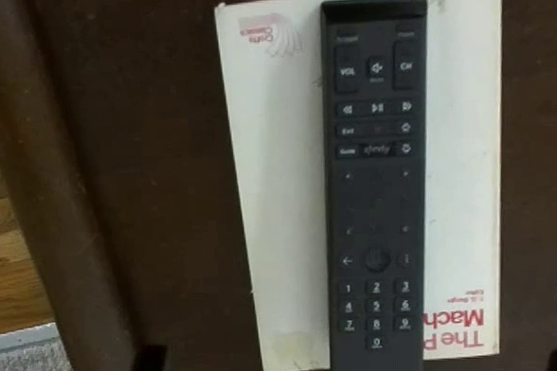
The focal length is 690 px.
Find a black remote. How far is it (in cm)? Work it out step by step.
Pixel: (375, 27)
Edges: (327, 190), (423, 190)
Size in the image = 423 − 327 = 96 px
Actual size ≈ 4.4 cm
Depth = focal length × actual size ÷ size in the image = 690 × 4.4 ÷ 96 = 31.6 cm
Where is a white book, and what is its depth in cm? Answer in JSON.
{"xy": [270, 44], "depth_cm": 31.8}
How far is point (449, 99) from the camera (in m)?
0.32
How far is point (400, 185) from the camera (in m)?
0.32
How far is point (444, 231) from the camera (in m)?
0.35
